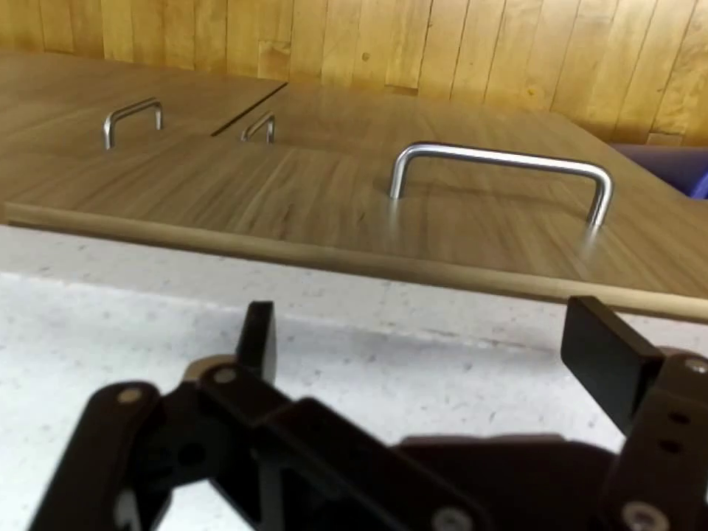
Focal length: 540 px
which is nearer, pixel x=675, y=442 or pixel x=304, y=322
pixel x=675, y=442
Is it pixel x=125, y=331 or pixel x=365, y=496 that's farther from the camera?
pixel x=125, y=331
So how far away from us is pixel x=365, y=334 in this picture?
0.177 m
Camera distance of pixel x=410, y=339?
0.177 m
What's the range from the camera to pixel x=43, y=151?
0.376 m
What's the 3D distance pixel x=675, y=442 to pixel x=365, y=496?
0.050 m
Say how far pixel x=410, y=339 is from pixel x=43, y=151.
0.332 m
